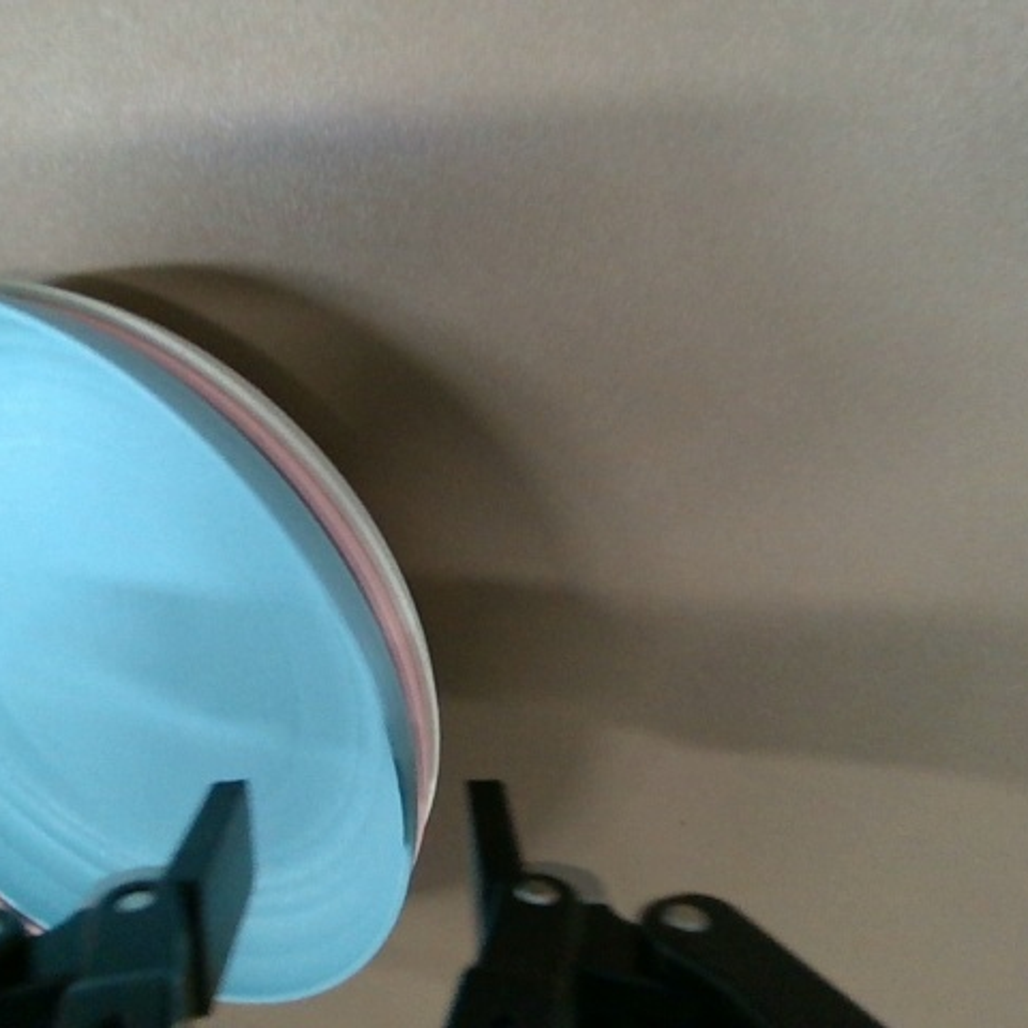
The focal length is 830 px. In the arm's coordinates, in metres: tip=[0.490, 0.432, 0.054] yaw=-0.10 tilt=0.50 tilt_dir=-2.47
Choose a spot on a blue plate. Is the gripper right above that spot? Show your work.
Blue plate: at (61, 605)
Going straight down, the gripper lands at: (435, 681)
Offset right in the image ≈ -0.099 m
Offset up in the image ≈ 0.010 m
Image right, in the arm's axes = (cos(yaw), sin(yaw)) = (cos(-0.10), sin(-0.10)) = (0.995, -0.100)
Image up, in the arm's axes = (-sin(yaw), cos(yaw)) = (0.100, 0.995)
Move = offset right · image right + offset up · image up = -0.099 · (0.995, -0.100) + 0.010 · (0.100, 0.995) = (-0.098, 0.020) m
Target = tip + move = (0.490, 0.432) + (-0.098, 0.020) = (0.392, 0.452) m
Distance to move = √((-0.098)² + 0.020²) = 0.100 m
Lined up (within 0.02 m)? 0.100 ≥ 0.02, so no
